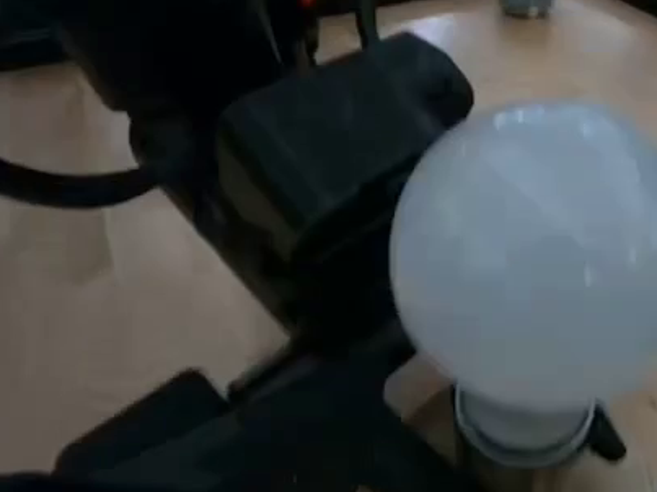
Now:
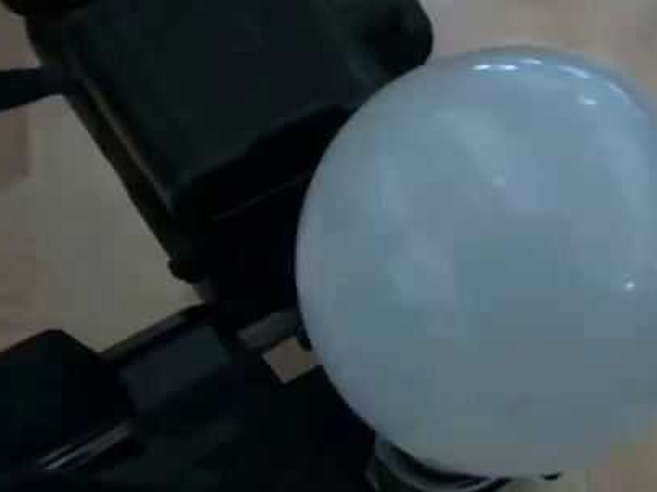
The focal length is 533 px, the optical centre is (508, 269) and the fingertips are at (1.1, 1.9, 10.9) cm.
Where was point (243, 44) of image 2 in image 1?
[343, 116]
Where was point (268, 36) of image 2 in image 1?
[358, 108]
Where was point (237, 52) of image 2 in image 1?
[340, 122]
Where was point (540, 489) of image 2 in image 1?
[605, 473]
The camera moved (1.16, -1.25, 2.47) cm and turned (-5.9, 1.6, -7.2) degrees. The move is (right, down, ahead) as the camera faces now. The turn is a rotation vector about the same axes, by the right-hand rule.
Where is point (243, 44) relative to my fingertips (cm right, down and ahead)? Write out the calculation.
Match in image 1: (343, 116)
Lens distortion: small
Corrected for the turn = (343, 116) rotated by (5.9, -1.6, 7.2) degrees = (345, 31)
Parallax in x = 345 - 243 = 102 px
Pixels from centre = 345 - 508 = -163 px
Depth = (focal length * move right - pixels from centre * move ahead) / parallax = (533 * 1.16 - (-163) * 2.47) / 102 = (618.28 - (-402.61)) / 102 = 1020.89 / 102 = 10.0 cm
Right of the camera = (x - centre x) * depth / focal length = (243 - 508) * 10.0 / 533 = -5.0 cm
Down from the camera = (y - centre y) * depth / focal length = (44 - 269) * 10.0 / 533 = -4.2 cm
From the fingertips = (right, down, depth) - fingertips = (-5.0, -4.2, 10.0) - (1.1, 1.9, 10.9) = (-6.1, -6.1, -0.9) cm
Would closing now pinch that exact spot? no
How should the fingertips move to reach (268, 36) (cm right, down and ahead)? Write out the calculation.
Match in image 1: (358, 108)
Lens distortion: small
Corrected for the turn = (358, 108) rotated by (5.9, -1.6, 7.2) degrees = (362, 25)
Parallax in x = 362 - 268 = 94 px
Pixels from centre = 362 - 508 = -146 px
Depth = (focal length * move right - pixels from centre * move ahead) / parallax = (533 * 1.16 - (-146) * 2.47) / 94 = (618.28 - (-360.62)) / 94 = 978.9 / 94 = 10.4 cm
Right of the camera = (x - centre x) * depth / focal length = (268 - 508) * 10.4 / 533 = -4.7 cm
Down from the camera = (y - centre y) * depth / focal length = (36 - 269) * 10.4 / 533 = -4.5 cm
From the fingertips = (right, down, depth) - fingertips = (-4.7, -4.5, 10.4) - (1.1, 1.9, 10.9) = (-5.8, -6.4, -0.5) cm
Would closing now pinch that exact spot? no
